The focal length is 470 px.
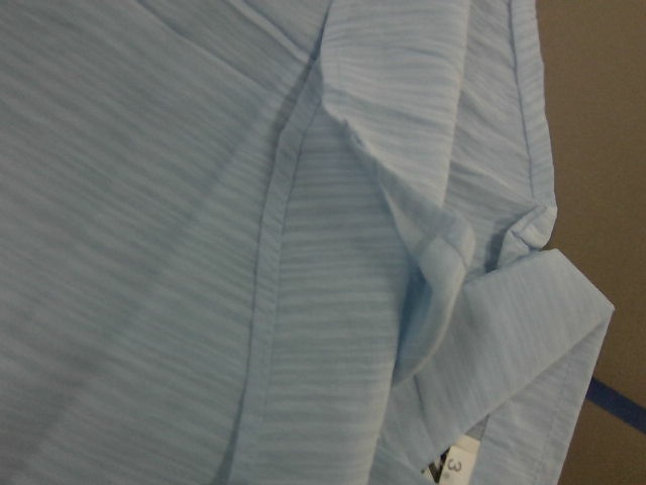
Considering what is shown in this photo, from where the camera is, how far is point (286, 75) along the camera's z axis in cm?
18.0

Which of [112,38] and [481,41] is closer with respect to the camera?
[112,38]

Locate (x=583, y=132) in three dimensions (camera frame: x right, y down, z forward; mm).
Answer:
(121, -50, 217)

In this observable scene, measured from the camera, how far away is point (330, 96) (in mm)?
184

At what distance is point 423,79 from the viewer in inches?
7.72

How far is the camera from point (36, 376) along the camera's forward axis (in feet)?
0.462

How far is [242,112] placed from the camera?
0.171m

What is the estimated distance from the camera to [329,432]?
0.164m

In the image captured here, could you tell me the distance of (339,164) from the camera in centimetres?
17.8

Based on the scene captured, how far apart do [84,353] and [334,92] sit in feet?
0.422

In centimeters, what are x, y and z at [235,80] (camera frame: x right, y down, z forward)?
(-3.3, -6.0, 17.3)

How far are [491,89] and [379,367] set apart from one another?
0.130m

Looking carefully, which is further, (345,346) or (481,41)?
(481,41)

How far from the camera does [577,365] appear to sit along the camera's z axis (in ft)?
0.642

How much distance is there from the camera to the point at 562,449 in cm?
19.0

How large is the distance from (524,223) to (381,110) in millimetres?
77

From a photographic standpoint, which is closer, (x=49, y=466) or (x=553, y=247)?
(x=49, y=466)

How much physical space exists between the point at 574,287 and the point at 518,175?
2.08 inches

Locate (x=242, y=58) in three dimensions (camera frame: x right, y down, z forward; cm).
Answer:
(-3.1, -6.9, 17.6)

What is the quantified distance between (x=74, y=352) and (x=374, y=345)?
0.327 feet

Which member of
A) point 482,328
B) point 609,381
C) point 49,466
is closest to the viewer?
point 49,466

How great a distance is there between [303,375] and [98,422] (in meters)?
0.066

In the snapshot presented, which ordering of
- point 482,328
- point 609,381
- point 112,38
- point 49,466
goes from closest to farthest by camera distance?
point 49,466, point 112,38, point 482,328, point 609,381
